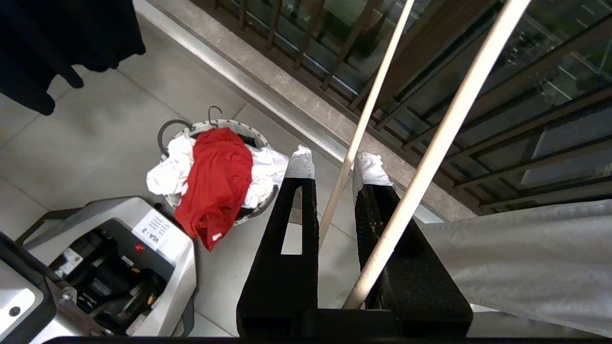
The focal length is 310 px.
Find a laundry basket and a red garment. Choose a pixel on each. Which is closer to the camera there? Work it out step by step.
Laundry basket: pixel (251, 136), depth ≈ 113.5 cm
Red garment: pixel (217, 183), depth ≈ 100.5 cm
Depths: 100.5 < 113.5
Closer to the camera: red garment
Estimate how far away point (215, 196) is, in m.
1.004
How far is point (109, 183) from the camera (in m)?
1.300
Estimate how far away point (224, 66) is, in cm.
140.3
